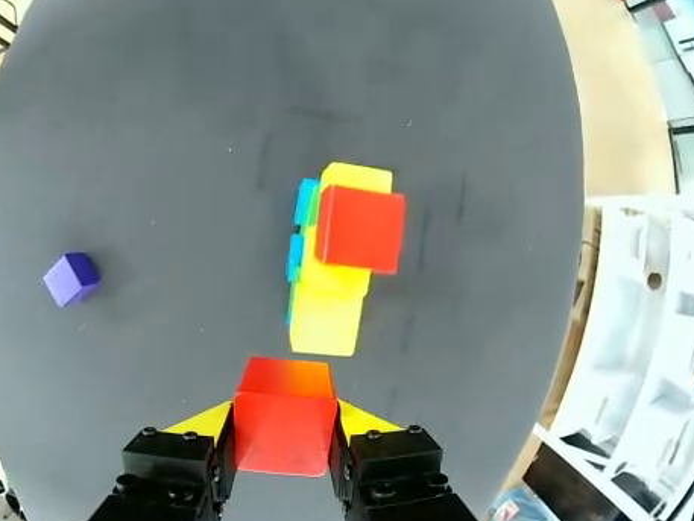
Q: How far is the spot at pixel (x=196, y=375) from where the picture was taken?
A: 0.219 m
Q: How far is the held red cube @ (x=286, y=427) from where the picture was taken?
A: 0.093 m
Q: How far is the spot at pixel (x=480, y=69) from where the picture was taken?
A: 0.249 m
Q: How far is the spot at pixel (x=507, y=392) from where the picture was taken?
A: 0.278 m
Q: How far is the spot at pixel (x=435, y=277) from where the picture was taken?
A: 0.250 m
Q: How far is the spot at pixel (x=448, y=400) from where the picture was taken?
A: 0.264 m
